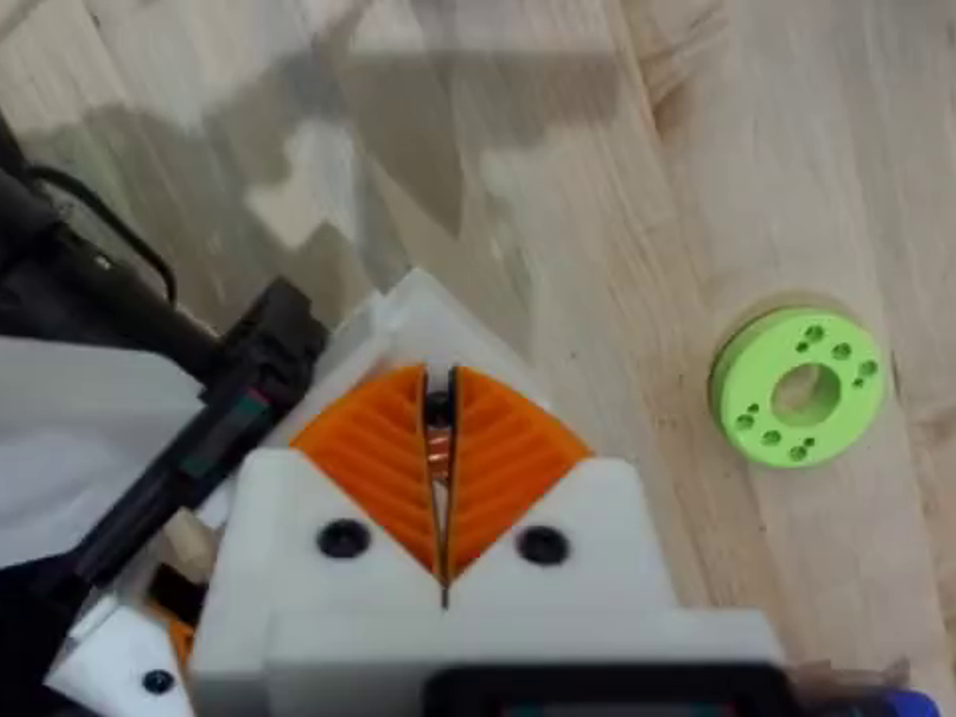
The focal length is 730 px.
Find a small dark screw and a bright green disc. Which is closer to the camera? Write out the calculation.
Small dark screw: at (343, 536), depth ≈ 14.1 cm
Bright green disc: at (803, 345), depth ≈ 38.0 cm
Depths: 14.1 < 38.0
Answer: small dark screw
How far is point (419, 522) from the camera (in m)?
0.150
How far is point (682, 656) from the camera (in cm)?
9.3
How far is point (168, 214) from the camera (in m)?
0.361
